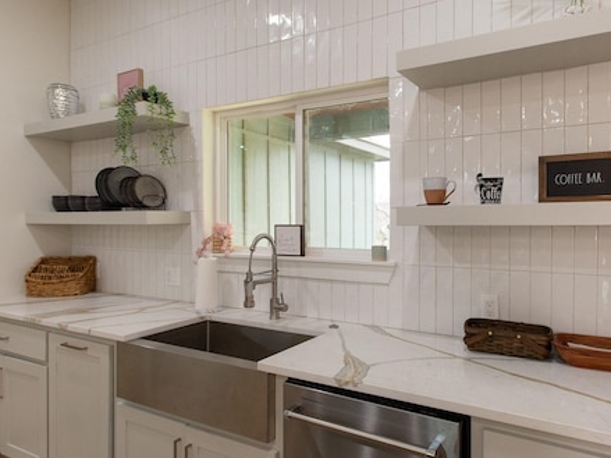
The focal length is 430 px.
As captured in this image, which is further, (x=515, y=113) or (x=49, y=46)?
(x=49, y=46)

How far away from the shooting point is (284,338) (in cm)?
195

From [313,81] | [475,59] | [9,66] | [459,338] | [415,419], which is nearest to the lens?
[415,419]

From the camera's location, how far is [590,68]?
1.39 m

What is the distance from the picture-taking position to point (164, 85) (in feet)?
8.75

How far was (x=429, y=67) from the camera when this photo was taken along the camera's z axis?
1.47m

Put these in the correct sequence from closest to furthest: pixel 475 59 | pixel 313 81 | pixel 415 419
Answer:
pixel 415 419
pixel 475 59
pixel 313 81

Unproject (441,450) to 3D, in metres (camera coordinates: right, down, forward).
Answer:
(0.36, 0.57, 1.08)

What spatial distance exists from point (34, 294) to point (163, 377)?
1.64m

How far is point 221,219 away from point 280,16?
44.5 inches

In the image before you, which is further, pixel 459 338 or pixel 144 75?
pixel 144 75

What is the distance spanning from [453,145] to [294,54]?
95 centimetres

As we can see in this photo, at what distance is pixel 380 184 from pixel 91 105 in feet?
7.08

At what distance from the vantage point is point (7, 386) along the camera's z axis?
2411 millimetres

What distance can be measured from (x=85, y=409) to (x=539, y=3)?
250 cm

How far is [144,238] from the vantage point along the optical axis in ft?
9.15

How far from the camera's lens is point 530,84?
151 centimetres

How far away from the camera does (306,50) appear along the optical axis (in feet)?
6.89

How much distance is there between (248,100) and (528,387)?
186 centimetres

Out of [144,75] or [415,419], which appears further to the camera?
[144,75]

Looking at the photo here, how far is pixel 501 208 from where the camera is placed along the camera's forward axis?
134cm

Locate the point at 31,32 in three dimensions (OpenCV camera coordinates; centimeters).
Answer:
(-175, -127, 303)

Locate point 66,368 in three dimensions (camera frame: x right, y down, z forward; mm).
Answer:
(-1067, 630, 2098)
